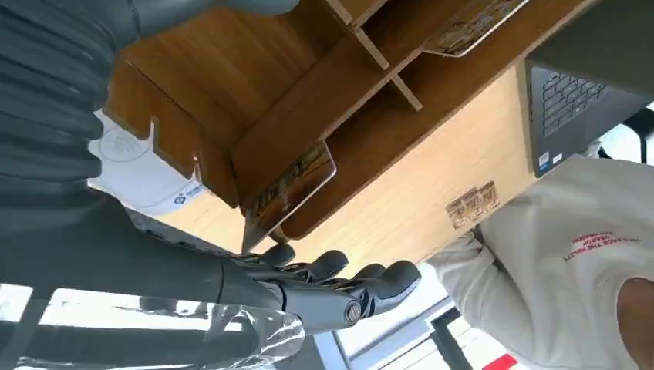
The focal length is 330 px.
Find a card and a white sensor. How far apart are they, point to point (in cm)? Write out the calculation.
Card: at (289, 191), depth: about 15.2 cm
White sensor: at (143, 174), depth: about 24.3 cm
Offset across the image: about 11.8 cm
Depth offset = 24.3 - 15.2 = 9.1 cm
Straight-line distance = sqrt(offset across the image^2 + depth offset^2) = sqrt(11.8^2 + 9.1^2) = 14.9 cm
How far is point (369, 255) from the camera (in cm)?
51.4
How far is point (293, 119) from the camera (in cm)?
18.2
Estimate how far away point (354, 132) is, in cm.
18.9
